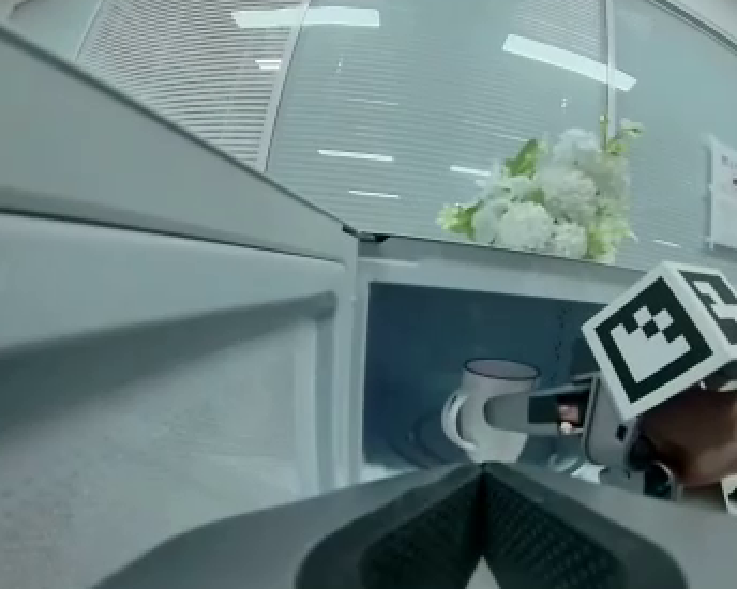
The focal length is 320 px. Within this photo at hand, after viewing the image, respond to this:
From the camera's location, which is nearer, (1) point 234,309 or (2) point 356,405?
(1) point 234,309

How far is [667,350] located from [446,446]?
266 mm

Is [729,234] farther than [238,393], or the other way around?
[729,234]

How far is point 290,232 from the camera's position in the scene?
0.12 m

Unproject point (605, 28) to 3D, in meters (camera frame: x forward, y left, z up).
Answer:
(0.796, -0.785, 1.038)

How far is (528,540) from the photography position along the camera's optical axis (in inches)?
2.65

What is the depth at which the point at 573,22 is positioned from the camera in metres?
0.82

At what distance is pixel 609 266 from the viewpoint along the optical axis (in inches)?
8.29

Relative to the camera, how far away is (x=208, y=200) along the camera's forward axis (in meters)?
0.08

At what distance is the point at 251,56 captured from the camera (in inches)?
38.36

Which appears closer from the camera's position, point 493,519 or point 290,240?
point 493,519

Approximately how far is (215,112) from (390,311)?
0.95 metres

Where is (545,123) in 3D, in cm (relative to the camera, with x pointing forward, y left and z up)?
(85.3, -52.2, 56.2)

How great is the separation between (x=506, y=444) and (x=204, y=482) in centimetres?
25.4

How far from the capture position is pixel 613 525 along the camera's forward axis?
4.9cm

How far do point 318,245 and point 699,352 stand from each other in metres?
0.18

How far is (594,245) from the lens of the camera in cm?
22.3
